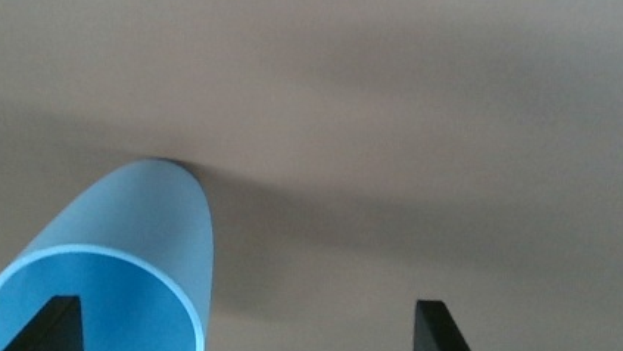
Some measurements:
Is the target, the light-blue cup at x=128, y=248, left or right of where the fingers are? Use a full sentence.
Compared with the jaws, the light-blue cup at x=128, y=248 is off to the left.
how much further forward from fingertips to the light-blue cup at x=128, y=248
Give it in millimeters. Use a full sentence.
Along the gripper's pointing direction, the light-blue cup at x=128, y=248 lies ahead of the fingertips by 33 mm.
